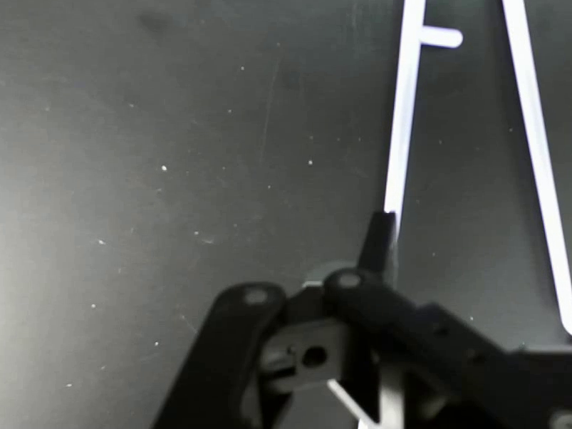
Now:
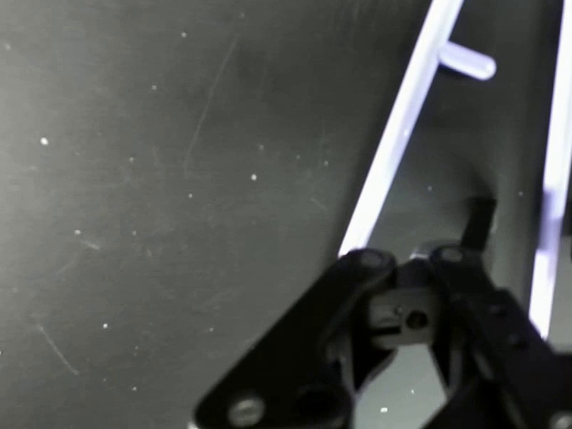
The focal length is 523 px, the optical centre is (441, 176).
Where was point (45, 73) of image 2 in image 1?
[158, 118]
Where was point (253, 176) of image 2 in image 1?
[310, 161]
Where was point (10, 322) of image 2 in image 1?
[162, 316]
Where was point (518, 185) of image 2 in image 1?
[506, 125]
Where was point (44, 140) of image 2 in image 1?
[164, 167]
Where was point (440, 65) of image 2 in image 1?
[422, 44]
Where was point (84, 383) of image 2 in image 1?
hidden
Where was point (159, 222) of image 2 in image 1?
[251, 213]
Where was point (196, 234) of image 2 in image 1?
[279, 216]
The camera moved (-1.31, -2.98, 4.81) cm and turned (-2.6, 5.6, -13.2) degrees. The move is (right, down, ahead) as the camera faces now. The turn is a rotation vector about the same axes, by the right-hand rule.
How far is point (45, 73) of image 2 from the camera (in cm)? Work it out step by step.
In image 1: (158, 118)
Lens distortion: small
Corrected for the turn = (158, 118) rotated by (2.6, -5.6, 13.2) degrees = (111, 16)
Disparity in x = 111 - 45 = 66 px
Pixels from centre = 111 - 441 = -330 px
Depth = (focal length * move right - pixels from centre * move ahead) / disparity = (523 * (-1.31) - (-330) * 4.81) / 66 = (-685.13 - (-1587.3)) / 66 = 902.17 / 66 = 13.7 cm
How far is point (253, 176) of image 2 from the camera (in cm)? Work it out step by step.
In image 1: (310, 161)
Lens distortion: small
Corrected for the turn = (310, 161) rotated by (2.6, -5.6, 13.2) degrees = (264, 100)
Disparity in y = 100 - 176 = -76 px
Pixels from centre = 100 - 176 = -76 px
Depth = (focal length * move down - pixels from centre * move ahead) / disparity = (523 * (-2.98) - (-76) * 4.81) / (-76) = (-1558.54 - (-365.56)) / (-76) = -1192.98 / (-76) = 15.7 cm
